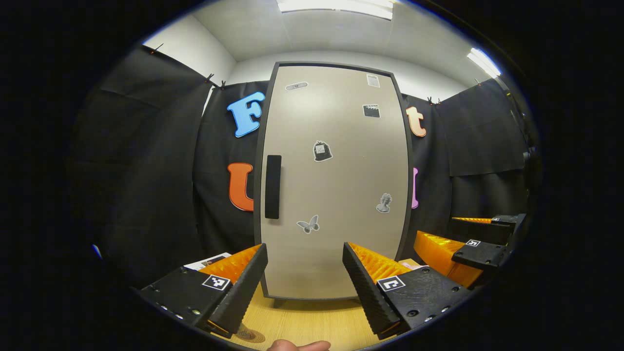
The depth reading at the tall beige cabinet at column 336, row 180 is 314 millimetres.
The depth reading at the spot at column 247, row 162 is 777 millimetres.
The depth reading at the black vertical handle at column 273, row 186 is 298 millimetres.
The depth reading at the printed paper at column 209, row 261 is 451 millimetres.
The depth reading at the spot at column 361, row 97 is 331 millimetres.
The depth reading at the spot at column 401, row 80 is 956 millimetres.
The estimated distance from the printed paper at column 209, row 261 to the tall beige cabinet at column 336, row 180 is 622 millimetres.
